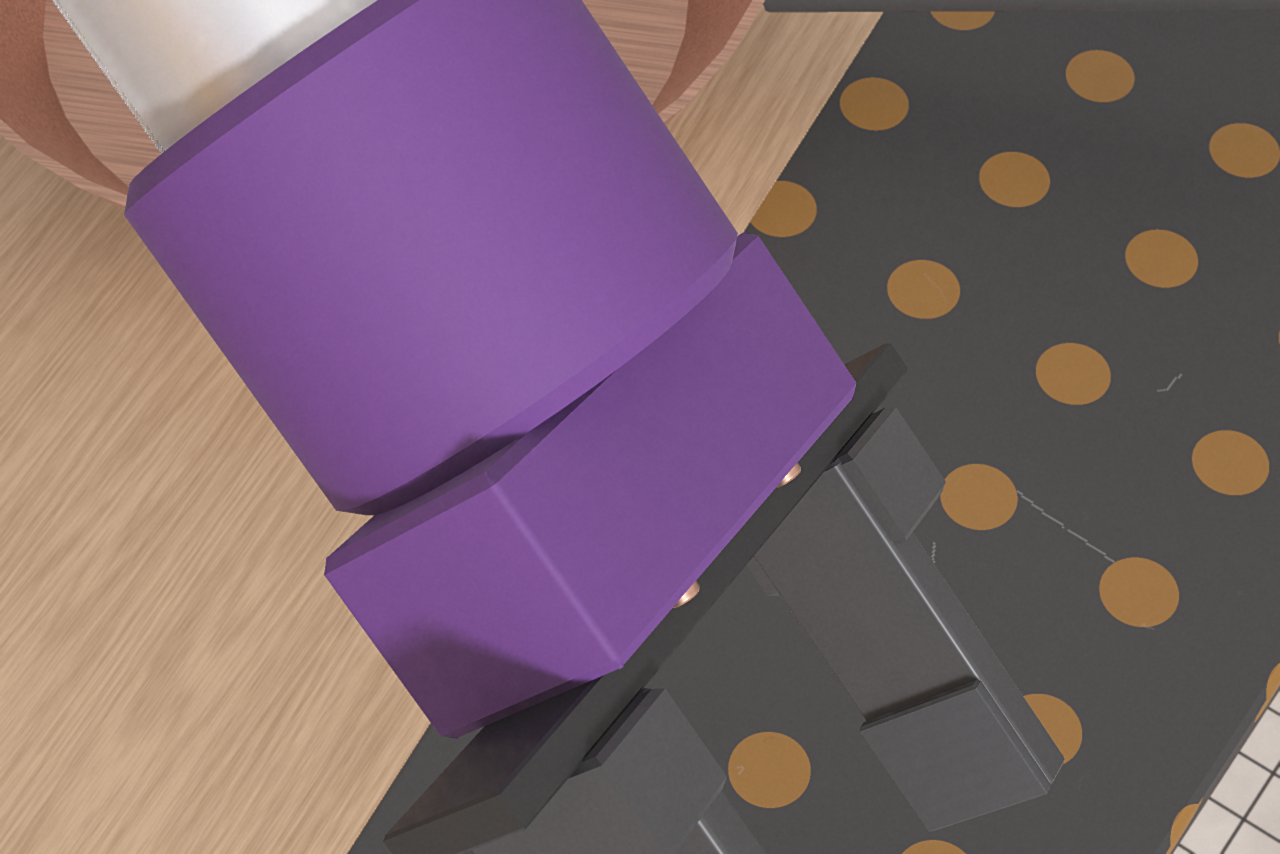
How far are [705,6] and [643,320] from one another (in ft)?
1.211

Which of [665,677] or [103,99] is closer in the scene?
[665,677]

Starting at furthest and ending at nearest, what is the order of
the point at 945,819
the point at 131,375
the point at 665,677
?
1. the point at 131,375
2. the point at 665,677
3. the point at 945,819

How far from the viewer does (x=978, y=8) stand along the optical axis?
61.3 centimetres

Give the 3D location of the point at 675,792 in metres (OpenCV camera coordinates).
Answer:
(0.004, 0.046, 0.293)

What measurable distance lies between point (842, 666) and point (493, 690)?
82 millimetres

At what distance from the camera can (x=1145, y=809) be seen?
53.3 cm

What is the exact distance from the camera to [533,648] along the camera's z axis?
295 millimetres

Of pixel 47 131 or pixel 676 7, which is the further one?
pixel 676 7

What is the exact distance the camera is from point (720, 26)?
0.625m

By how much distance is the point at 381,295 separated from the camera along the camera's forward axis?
29.0cm

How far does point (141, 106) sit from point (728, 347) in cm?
8.8

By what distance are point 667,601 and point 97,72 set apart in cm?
40.4

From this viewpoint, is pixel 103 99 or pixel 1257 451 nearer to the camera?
pixel 1257 451

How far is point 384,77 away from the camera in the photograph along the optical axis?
28.6 cm

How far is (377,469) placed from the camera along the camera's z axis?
0.301 m

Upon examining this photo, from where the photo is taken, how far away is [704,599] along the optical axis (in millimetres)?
316

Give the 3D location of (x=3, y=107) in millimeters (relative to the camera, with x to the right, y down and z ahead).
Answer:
(-167, -84, 604)

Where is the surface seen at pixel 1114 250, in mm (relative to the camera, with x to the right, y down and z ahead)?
(127, -47, 620)

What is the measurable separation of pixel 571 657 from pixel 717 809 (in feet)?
0.095

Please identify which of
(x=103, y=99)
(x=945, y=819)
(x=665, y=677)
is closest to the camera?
(x=945, y=819)

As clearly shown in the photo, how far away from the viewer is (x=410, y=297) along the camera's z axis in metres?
0.290

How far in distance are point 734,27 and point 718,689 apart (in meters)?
0.176
